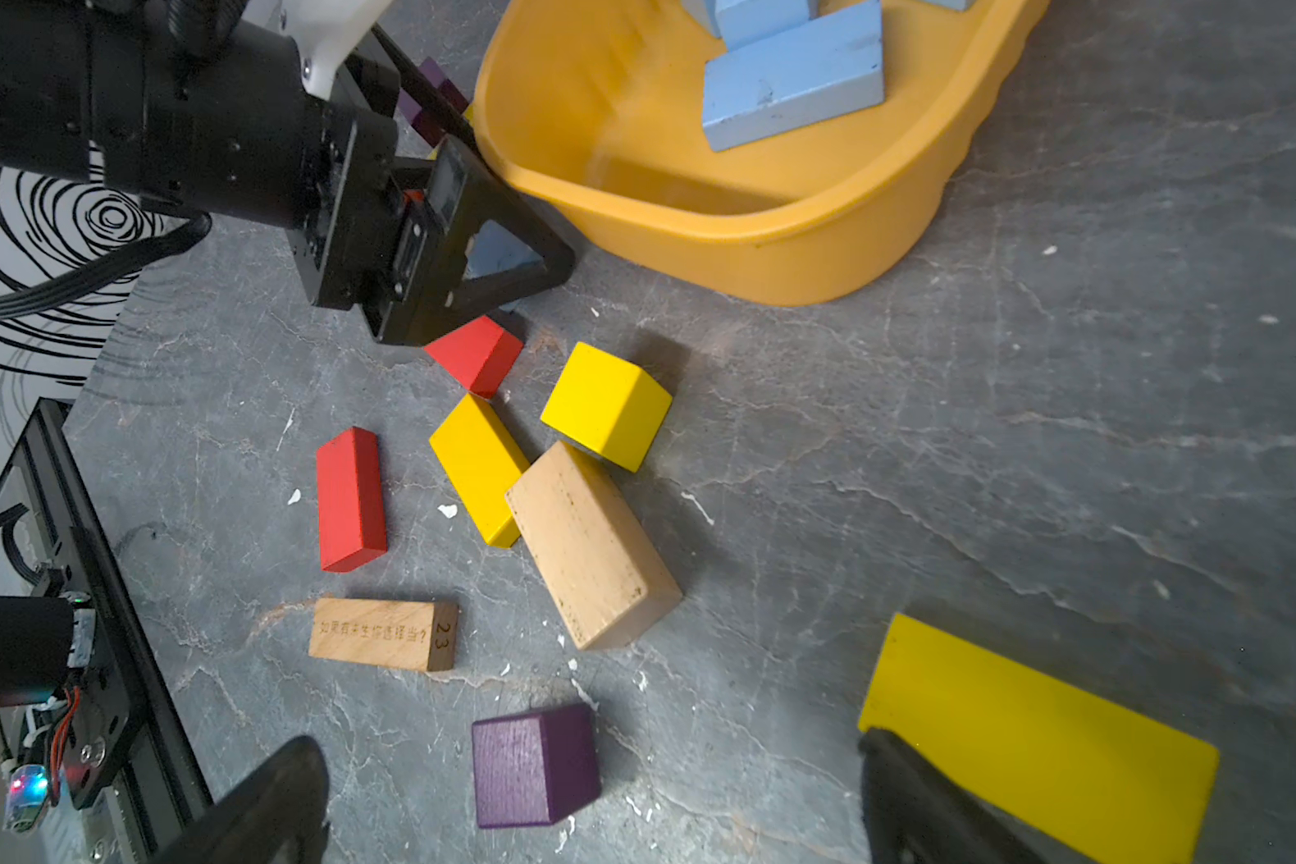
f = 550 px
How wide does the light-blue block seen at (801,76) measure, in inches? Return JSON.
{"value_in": 1.3}
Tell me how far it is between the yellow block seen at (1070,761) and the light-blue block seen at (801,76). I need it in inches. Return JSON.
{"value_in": 7.8}
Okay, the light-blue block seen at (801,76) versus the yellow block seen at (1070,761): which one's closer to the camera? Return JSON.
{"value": "yellow block"}
